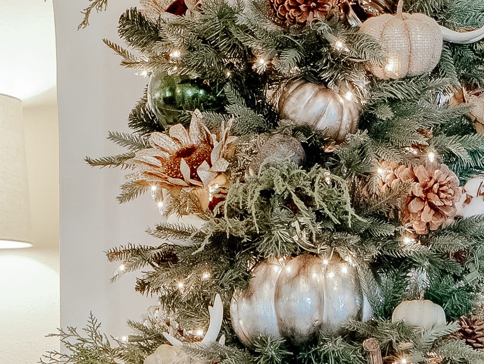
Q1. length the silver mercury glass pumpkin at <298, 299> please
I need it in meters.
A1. 0.17 m.

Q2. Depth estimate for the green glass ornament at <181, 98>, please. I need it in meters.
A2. 1.67 m.

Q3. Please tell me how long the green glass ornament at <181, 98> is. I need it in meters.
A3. 0.11 m.

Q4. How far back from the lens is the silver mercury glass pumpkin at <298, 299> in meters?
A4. 1.53 m.

